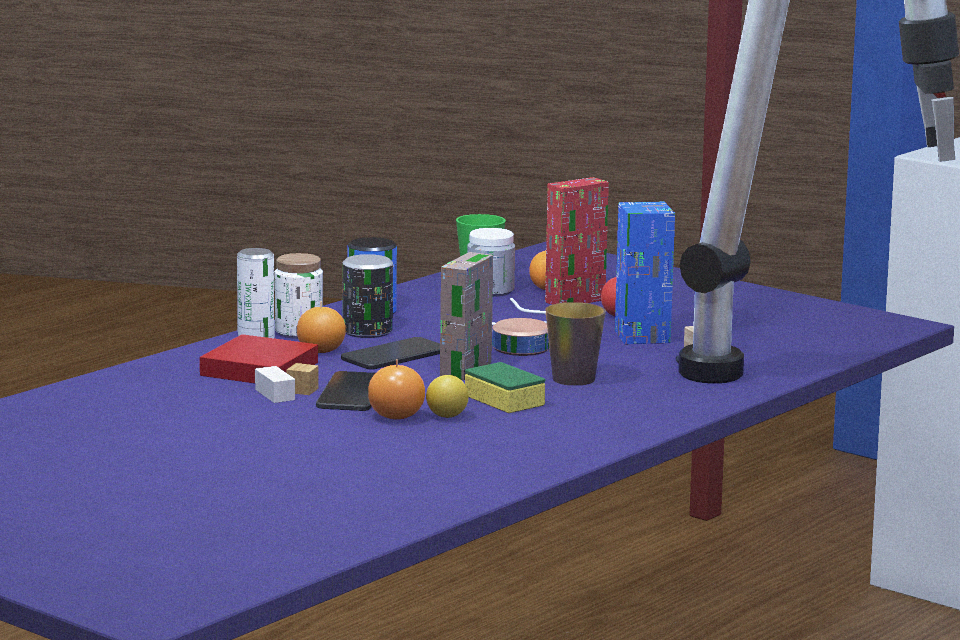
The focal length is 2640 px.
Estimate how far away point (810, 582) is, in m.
5.32
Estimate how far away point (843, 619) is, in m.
5.13
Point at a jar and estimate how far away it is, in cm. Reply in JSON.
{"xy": [296, 290], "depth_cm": 384.6}
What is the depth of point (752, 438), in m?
6.21
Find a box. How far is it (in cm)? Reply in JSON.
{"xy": [255, 356], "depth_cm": 368.2}
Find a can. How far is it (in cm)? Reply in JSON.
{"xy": [255, 292], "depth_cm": 381.2}
